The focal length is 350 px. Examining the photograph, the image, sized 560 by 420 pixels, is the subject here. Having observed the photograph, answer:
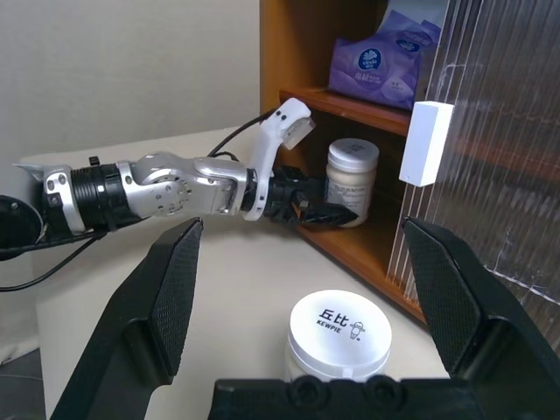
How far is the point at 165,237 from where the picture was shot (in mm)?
92

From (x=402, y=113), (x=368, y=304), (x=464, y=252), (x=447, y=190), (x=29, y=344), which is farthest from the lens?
(x=29, y=344)

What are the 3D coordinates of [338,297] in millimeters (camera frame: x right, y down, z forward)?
(38, 53, 205)

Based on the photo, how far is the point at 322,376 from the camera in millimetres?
173

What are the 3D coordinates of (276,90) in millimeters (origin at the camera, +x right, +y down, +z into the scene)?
(1, -130, 380)

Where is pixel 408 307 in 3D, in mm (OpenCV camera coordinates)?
(114, 84, 294)

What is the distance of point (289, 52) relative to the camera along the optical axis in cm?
37.0

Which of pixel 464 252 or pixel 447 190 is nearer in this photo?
pixel 464 252

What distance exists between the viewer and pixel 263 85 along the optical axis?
37.6 centimetres

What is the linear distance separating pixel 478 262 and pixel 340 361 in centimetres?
11.2

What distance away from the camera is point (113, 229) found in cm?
29.8

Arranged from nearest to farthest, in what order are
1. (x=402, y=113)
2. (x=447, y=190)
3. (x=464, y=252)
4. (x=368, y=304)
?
(x=464, y=252), (x=368, y=304), (x=447, y=190), (x=402, y=113)

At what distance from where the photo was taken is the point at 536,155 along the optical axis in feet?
0.645

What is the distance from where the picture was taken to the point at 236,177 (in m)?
0.326

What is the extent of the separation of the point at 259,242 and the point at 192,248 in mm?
306

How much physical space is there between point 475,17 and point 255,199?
0.220 m

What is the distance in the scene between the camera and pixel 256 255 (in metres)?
0.383

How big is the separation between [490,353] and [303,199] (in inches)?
11.16

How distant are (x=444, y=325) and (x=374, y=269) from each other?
25.3 centimetres

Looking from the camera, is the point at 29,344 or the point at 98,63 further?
the point at 29,344

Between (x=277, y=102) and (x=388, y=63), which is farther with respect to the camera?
(x=277, y=102)

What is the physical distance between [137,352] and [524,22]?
23.7 centimetres

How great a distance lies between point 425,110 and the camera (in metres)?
0.223
